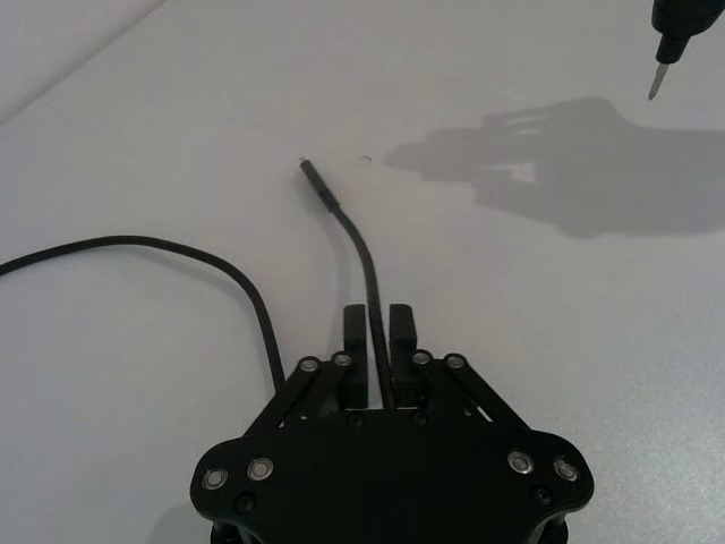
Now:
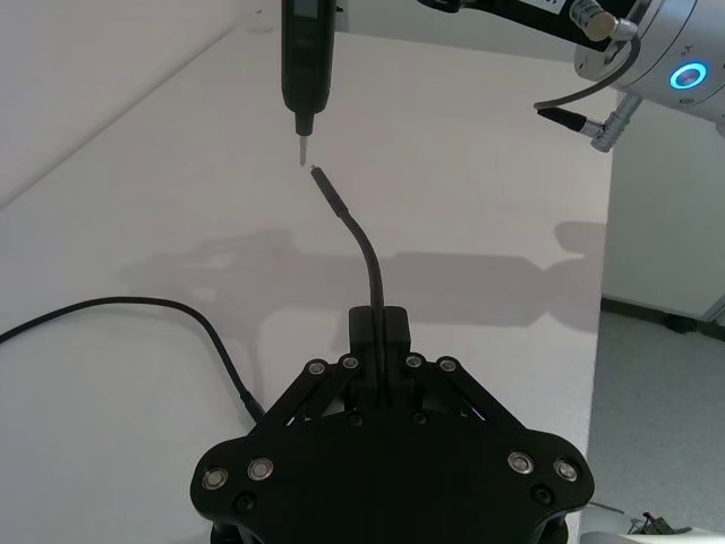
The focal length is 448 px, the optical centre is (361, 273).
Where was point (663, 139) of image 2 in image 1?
out of view
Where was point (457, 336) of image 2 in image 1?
[642, 279]
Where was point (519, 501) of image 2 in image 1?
on the gripper
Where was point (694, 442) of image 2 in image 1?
out of view
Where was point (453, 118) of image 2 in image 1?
out of view
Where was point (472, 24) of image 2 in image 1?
out of view
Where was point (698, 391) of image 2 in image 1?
out of view
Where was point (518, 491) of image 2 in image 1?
on the gripper
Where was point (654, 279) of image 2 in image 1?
out of view
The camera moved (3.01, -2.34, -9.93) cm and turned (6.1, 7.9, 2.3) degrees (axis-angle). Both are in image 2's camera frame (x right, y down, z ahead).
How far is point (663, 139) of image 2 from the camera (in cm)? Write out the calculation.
Match in image 1: out of view, so can't triangulate
Estimated depth ≈ 86.2 cm
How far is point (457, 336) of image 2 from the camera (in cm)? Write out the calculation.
Match in image 1: (642, 279)
Lens distortion: small
With the camera's turn undone = (642, 279) rotated by (-6.1, -7.9, -2.3) degrees = (564, 315)
Shift in x = 564 - 457 = 107 px
Pixels from centre = 564 - 361 = 203 px
Depth = (focal length · move right - pixels from centre · move ahead) / shift = (448 · 3.01 - 203 · (-9.93)) / 107 = (1348.48 - (-2015.79)) / 107 = 3364.27 / 107 = 31.4 cm
